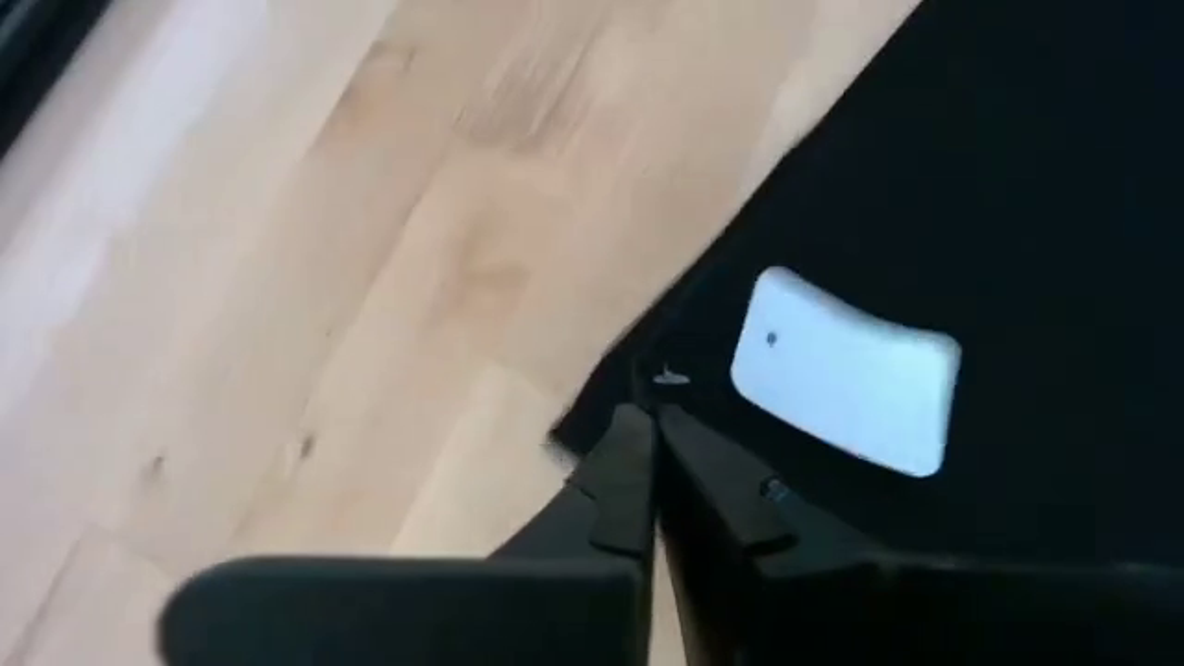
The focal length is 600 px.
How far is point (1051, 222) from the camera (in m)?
0.179
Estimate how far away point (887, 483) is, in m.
0.170
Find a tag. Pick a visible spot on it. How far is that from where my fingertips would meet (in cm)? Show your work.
Where the fingertips would meet: at (652, 444), depth ≈ 11.0 cm
Tag: at (848, 370), depth ≈ 17.6 cm
Ahead = object depth - fingertip depth = 17.6 - 11.0 = 6.6 cm
Right of the fingertips ≈ 6.4 cm
Down from the fingertips ≈ -1.0 cm
Total distance = √(ahead² + right² + down²) = √(6.6² + 6.4² + (-1.0)²) = 9.2 cm
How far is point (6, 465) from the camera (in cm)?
20.7
